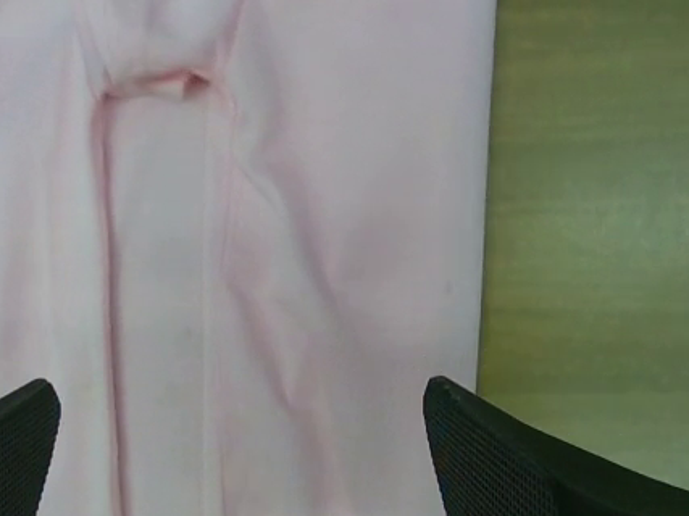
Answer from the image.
**Question:** Robot, how far forward along the gripper's axis is the cloth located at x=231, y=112 from your fingertips (centimetres)? No need to be exact. Just the number.
**Answer:** 17

